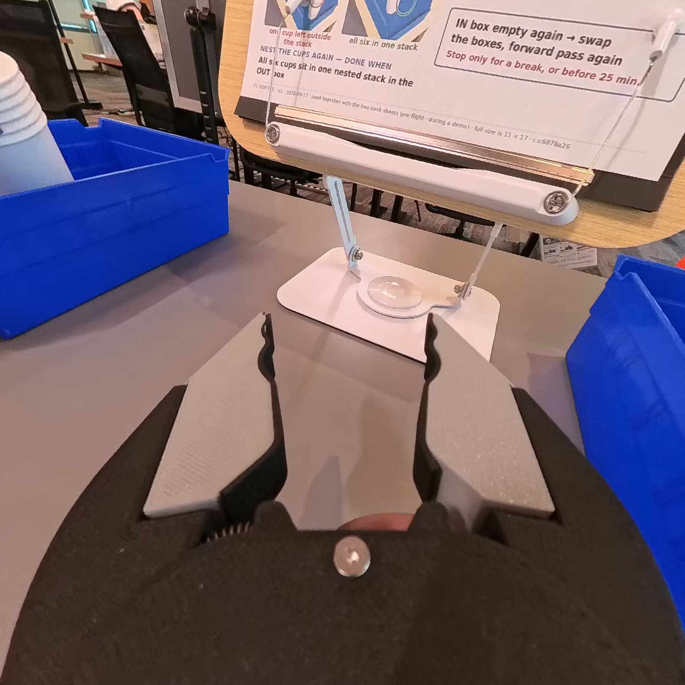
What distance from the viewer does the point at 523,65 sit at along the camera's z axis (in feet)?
0.57

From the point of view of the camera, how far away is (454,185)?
0.601 feet

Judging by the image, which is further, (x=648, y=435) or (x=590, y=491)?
(x=648, y=435)

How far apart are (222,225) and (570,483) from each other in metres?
0.45

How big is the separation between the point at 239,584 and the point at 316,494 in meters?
0.15

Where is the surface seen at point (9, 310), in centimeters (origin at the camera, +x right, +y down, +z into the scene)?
(-25.6, -2.4, 24.5)

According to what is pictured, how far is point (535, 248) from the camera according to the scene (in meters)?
2.36

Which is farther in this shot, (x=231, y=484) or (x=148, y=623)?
(x=231, y=484)

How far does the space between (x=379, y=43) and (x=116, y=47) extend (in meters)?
3.05

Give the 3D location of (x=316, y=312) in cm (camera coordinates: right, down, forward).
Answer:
(-2.6, -3.0, 31.7)

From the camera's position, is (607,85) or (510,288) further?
(510,288)

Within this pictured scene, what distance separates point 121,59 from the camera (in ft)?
7.21

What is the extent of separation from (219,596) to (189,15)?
0.84m

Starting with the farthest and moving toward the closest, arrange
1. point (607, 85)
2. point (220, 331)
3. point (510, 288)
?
point (510, 288)
point (220, 331)
point (607, 85)

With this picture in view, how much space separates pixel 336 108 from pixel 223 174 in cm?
22.1

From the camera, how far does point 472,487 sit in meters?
0.06

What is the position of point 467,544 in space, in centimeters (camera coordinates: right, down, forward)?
(2.1, 3.3, 5.0)

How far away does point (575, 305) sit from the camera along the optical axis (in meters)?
0.38

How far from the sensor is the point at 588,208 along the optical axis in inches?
7.01

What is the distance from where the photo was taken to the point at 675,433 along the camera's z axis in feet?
0.48

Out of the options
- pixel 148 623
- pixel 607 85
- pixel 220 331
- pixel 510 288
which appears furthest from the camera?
pixel 510 288

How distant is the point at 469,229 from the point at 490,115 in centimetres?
279.5

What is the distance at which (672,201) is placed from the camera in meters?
0.16
